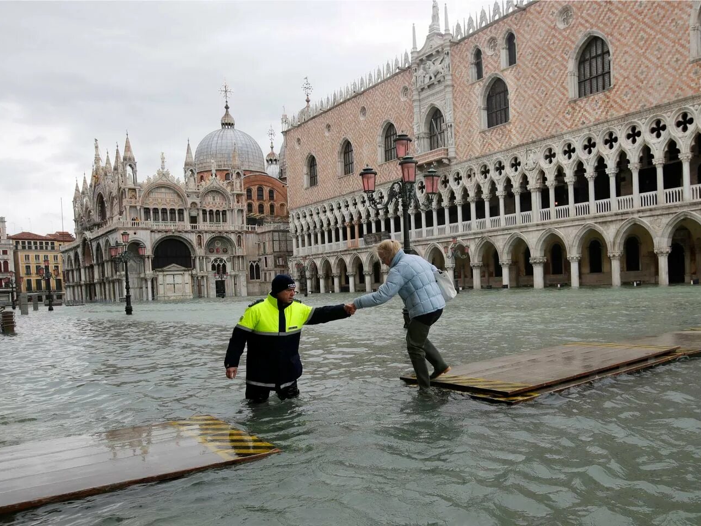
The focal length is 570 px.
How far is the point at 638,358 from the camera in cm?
620

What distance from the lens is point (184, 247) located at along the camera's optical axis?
55.0 metres

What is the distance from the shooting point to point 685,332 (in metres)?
8.38

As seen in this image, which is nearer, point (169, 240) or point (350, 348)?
point (350, 348)

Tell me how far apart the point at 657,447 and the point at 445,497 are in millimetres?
1602

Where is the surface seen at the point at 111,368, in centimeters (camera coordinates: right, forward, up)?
(-352, 852, -155)

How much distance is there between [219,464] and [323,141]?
1695 inches

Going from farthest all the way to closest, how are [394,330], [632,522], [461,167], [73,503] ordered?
[461,167] → [394,330] → [73,503] → [632,522]

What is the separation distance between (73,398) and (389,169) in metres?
33.5

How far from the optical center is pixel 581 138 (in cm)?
2663

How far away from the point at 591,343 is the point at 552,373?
2.36m

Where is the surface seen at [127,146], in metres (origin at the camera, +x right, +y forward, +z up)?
(-21.85, 56.66, 11.43)

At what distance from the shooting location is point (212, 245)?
186ft

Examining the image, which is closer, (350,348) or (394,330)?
(350,348)

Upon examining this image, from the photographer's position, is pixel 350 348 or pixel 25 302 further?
pixel 25 302

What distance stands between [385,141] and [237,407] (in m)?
35.7

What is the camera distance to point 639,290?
2192 centimetres

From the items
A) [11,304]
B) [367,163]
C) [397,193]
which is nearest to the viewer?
[397,193]

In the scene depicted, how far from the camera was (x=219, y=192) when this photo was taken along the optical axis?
5743 centimetres

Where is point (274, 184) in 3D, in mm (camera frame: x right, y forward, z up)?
(-9171, 69609, 9516)

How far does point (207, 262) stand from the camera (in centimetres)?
5554

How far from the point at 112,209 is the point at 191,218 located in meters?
8.54

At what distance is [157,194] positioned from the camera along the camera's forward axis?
2132 inches
